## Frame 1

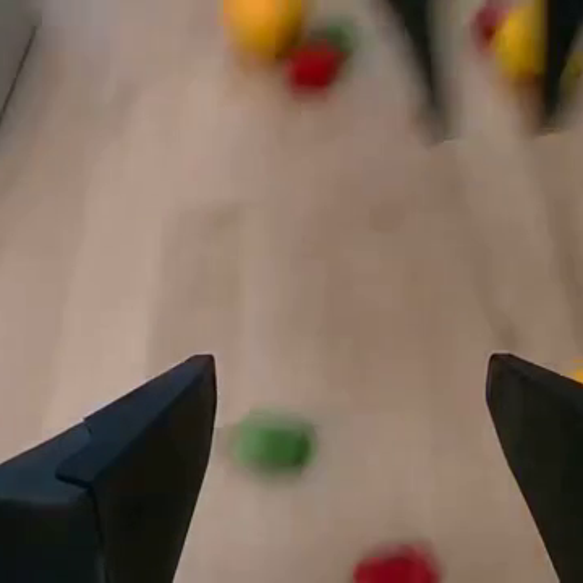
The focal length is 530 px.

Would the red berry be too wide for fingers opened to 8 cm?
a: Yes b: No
b
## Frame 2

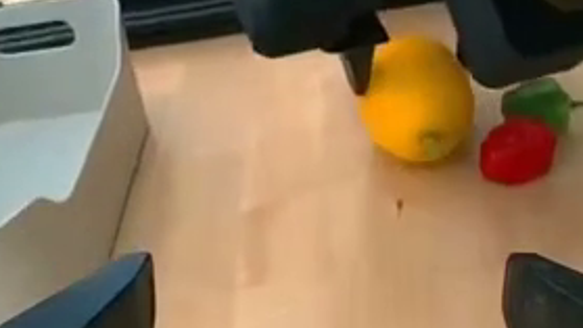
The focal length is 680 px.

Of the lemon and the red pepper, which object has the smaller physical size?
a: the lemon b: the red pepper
b
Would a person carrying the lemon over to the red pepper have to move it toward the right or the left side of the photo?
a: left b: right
b
